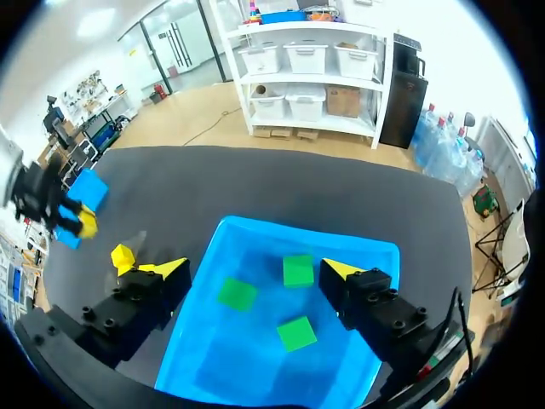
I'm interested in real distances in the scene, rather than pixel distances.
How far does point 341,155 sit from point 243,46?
2970 millimetres

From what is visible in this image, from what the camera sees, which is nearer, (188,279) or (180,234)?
(188,279)

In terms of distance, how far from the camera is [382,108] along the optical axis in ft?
3.095

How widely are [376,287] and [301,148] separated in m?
1.377

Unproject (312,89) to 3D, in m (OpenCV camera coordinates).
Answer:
(0.384, -0.837, 1.162)

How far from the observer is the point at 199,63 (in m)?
2.616

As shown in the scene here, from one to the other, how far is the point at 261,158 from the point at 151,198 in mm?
235

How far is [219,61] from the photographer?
246.4cm

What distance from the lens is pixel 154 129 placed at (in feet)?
7.360

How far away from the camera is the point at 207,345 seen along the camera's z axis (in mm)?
150

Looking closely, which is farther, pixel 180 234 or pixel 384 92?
pixel 384 92

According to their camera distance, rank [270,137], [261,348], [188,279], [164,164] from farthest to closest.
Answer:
[270,137], [164,164], [261,348], [188,279]

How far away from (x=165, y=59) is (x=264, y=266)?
4.261 metres

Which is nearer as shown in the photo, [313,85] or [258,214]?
[258,214]

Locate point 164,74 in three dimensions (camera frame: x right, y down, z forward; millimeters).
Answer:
(-2084, -2673, 2758)

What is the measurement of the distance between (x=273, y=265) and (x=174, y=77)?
4216mm

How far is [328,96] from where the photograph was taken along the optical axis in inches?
45.56

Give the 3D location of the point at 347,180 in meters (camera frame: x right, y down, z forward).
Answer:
(0.130, -0.029, 0.254)

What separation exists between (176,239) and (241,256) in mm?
117

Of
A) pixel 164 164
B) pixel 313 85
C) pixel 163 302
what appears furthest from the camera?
pixel 313 85

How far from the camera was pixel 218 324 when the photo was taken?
0.166m

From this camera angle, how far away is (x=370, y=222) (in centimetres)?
20.8

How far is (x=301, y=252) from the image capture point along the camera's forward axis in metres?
0.176
